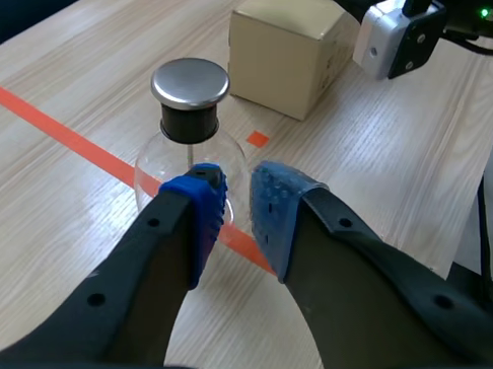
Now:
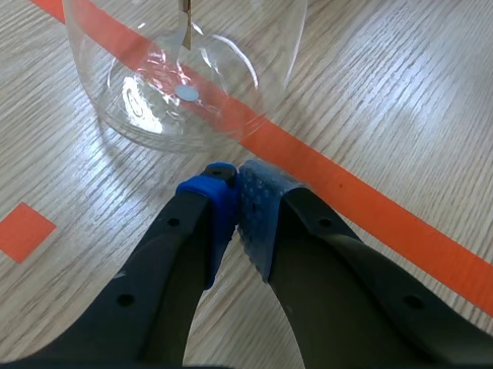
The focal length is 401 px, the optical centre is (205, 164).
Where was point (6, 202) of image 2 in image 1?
hidden
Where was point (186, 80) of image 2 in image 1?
hidden
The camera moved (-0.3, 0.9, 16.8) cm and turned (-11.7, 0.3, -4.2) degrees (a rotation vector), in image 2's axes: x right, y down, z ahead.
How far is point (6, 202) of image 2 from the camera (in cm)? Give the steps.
In image 1: hidden, so can't triangulate
Estimated depth ~ 16.8 cm
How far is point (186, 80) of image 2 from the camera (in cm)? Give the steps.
In image 1: hidden, so can't triangulate
Estimated depth ~ 20.1 cm
